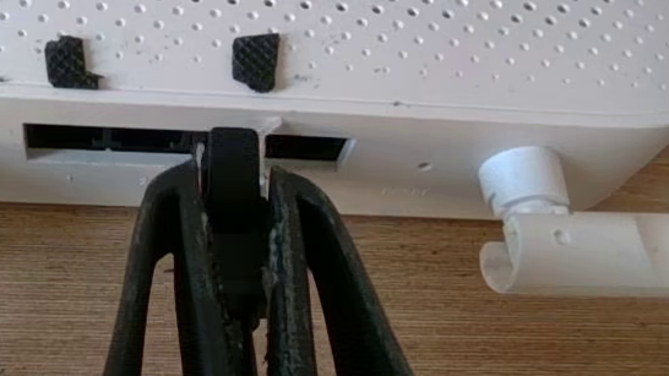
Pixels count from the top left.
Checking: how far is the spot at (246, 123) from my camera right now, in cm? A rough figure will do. Close to 13 cm.
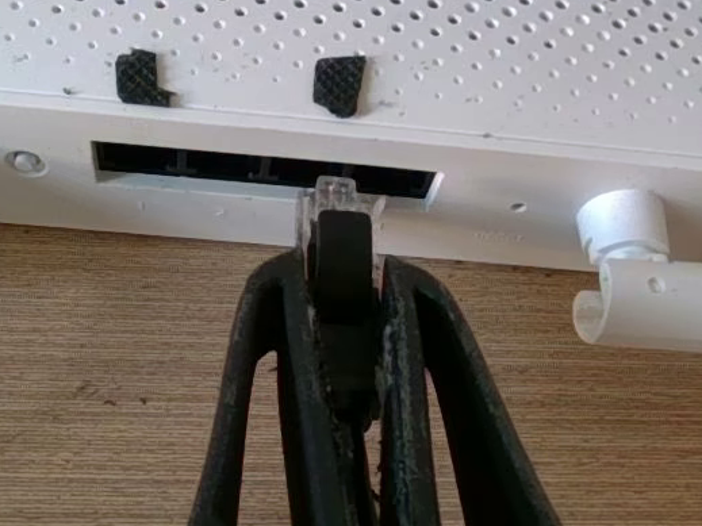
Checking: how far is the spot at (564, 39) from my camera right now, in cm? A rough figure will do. Close to 15 cm.
